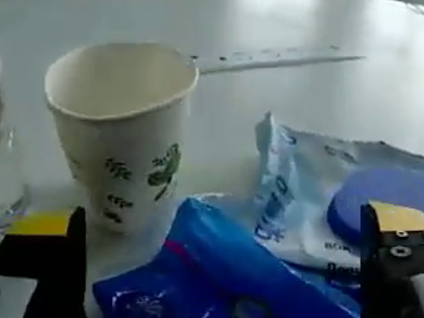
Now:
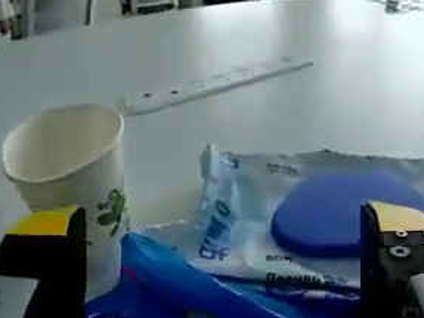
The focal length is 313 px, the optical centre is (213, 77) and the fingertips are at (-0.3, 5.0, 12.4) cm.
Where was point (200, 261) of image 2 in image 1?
[260, 241]
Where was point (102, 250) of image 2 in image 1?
[147, 214]
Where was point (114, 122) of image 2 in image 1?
[186, 68]
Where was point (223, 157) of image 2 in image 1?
[282, 131]
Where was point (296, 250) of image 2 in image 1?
[353, 241]
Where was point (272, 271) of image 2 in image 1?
[333, 260]
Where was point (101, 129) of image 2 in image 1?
[171, 73]
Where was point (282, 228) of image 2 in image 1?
[341, 216]
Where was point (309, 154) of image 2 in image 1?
[365, 143]
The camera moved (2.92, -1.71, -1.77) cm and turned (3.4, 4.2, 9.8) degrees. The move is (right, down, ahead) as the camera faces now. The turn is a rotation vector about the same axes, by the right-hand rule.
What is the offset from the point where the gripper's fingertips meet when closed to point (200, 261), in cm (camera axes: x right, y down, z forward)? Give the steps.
Same point in image 1: (260, 241)
Lens distortion: too large to triangulate
Depth by eye: about 14.0 cm
Right of the camera: about -0.6 cm
Down from the camera: about 9.4 cm
Offset = (right, down, depth) - fingertips = (-0.6, 9.4, 14.0) - (-0.3, 5.0, 12.4) = (-0.3, 4.4, 1.6) cm
Between the fingers? no
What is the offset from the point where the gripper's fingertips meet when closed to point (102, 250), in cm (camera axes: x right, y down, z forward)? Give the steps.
Same point in image 1: (147, 214)
Lens distortion: too large to triangulate
Depth by eye: about 14.5 cm
Right of the camera: about -6.1 cm
Down from the camera: about 9.5 cm
Offset = (right, down, depth) - fingertips = (-6.1, 9.5, 14.5) - (-0.3, 5.0, 12.4) = (-5.8, 4.5, 2.1) cm
Between the fingers? no
